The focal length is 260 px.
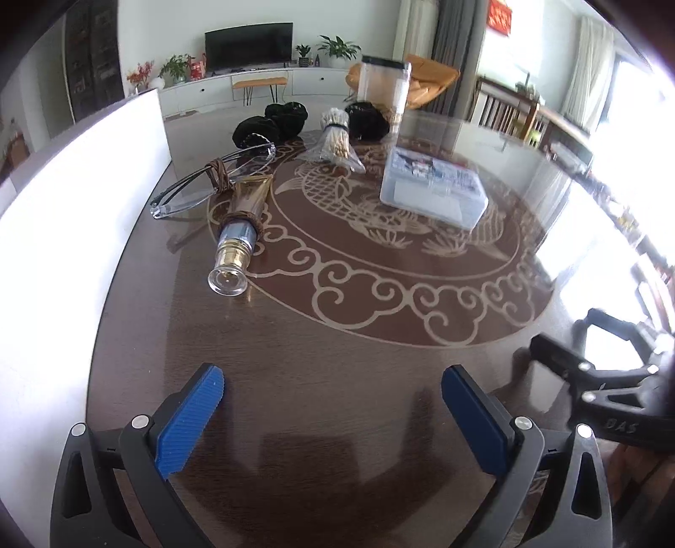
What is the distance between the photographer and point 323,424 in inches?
4.24

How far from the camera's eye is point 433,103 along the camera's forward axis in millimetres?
1842

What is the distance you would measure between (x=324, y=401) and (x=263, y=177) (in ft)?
0.65

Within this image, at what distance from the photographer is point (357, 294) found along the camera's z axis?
0.15 metres

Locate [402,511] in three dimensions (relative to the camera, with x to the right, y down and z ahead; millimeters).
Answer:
(32, 98, 83)

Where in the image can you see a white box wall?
[72,219]

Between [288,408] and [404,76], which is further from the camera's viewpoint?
[404,76]

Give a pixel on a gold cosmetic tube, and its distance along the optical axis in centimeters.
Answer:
[238, 230], 14.6 centimeters

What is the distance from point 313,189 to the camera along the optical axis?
21.4cm

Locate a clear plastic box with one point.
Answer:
[433, 192]

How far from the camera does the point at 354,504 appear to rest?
0.09 meters

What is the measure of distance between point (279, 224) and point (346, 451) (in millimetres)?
154

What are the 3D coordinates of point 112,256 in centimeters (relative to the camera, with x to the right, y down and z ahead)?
(-16.6, -2.8, 14.4)

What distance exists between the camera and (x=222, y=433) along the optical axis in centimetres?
10.0

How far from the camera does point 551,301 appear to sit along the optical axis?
0.16 metres

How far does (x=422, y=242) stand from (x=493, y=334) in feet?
0.28

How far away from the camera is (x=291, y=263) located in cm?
16.3

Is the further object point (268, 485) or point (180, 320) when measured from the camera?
point (180, 320)

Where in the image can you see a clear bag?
(336,141)

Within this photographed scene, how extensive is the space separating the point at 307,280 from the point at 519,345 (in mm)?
145

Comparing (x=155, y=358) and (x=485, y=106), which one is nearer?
(x=155, y=358)
